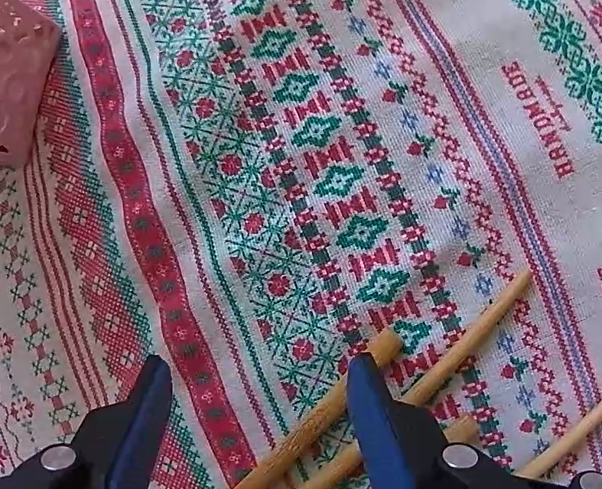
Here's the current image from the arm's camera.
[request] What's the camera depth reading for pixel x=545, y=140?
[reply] 5.1 inches
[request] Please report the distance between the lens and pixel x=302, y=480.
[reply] 5.6 inches
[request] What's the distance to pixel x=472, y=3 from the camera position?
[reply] 5.4 inches
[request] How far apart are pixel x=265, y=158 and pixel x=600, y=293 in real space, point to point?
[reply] 4.6 inches
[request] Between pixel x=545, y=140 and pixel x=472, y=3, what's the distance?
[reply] 2.1 inches
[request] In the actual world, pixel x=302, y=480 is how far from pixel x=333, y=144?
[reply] 4.3 inches
